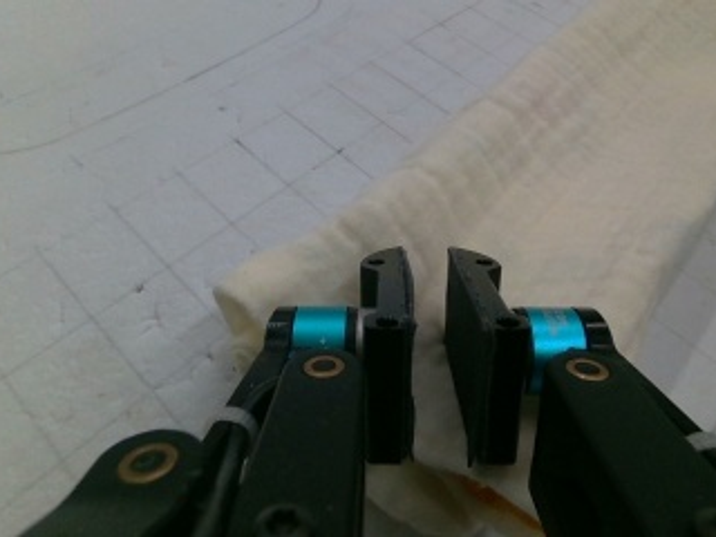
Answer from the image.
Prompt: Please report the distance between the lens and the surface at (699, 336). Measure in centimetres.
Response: About 12.0 centimetres from the camera.

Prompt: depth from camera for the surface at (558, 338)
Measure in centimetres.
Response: Its depth is about 7.8 centimetres.

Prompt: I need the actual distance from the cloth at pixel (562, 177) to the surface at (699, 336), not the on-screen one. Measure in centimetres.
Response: Best guess: 5.4 centimetres.

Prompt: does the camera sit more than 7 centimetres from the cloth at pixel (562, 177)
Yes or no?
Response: yes

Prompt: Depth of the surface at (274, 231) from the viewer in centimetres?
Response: Looks like 13.0 centimetres.

